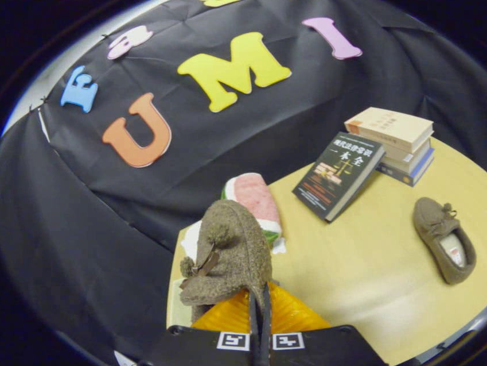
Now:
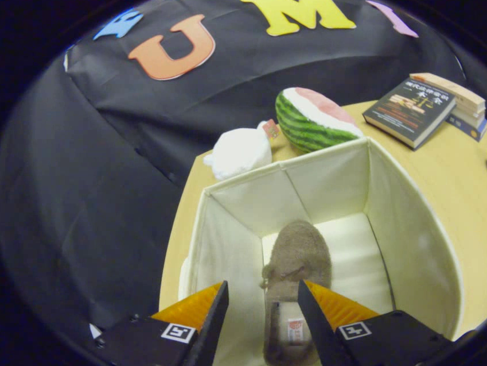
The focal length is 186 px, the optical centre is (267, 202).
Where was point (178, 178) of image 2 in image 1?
[169, 244]
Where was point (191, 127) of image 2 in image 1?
[171, 208]
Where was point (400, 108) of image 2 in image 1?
[321, 181]
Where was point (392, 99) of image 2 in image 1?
[316, 169]
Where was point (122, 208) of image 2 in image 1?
[129, 270]
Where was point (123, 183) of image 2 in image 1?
[127, 250]
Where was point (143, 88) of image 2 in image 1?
[125, 174]
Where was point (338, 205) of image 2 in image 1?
hidden
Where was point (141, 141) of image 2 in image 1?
[134, 216]
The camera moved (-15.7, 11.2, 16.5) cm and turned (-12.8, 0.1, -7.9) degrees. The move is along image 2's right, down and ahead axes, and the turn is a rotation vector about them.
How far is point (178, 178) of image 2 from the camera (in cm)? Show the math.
Same point in image 1: (169, 244)
Lens distortion: too large to triangulate
Depth by eye ≈ 82.6 cm
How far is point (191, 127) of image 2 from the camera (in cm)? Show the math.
Same point in image 1: (171, 208)
Lens distortion: too large to triangulate
Depth by eye ≈ 62.7 cm
